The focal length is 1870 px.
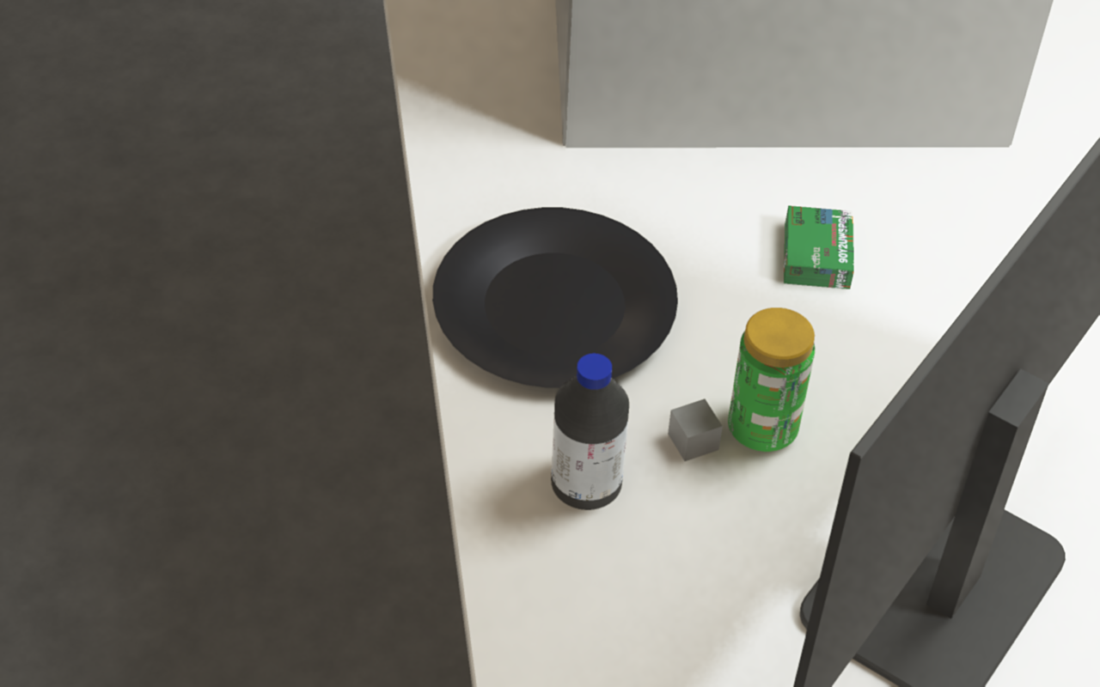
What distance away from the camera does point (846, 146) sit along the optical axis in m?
2.045

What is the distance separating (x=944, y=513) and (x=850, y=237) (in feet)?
1.579

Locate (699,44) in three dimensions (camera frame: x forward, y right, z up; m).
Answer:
(1.930, 0.154, 0.309)

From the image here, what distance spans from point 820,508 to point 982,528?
0.217 m

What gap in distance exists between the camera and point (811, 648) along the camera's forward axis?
130.8 cm

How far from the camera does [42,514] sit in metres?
2.537

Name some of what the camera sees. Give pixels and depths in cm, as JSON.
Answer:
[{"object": "plate", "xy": [553, 294], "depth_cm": 188.6}, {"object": "jar", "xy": [772, 379], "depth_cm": 168.0}]

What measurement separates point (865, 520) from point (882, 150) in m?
0.877

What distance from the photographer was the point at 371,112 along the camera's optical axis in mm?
3087

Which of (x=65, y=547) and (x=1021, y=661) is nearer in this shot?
(x=1021, y=661)

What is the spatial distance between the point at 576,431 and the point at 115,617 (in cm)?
103.1

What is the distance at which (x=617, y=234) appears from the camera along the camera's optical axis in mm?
1929

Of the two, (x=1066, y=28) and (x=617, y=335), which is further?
(x=1066, y=28)

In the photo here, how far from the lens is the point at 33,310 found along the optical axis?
2.779 m

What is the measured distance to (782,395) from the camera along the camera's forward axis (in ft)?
5.568

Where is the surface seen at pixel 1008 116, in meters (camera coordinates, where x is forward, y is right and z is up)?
(2.019, 0.495, 0.246)

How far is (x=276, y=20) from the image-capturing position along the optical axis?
3.235 m

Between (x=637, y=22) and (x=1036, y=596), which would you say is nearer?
(x=1036, y=596)
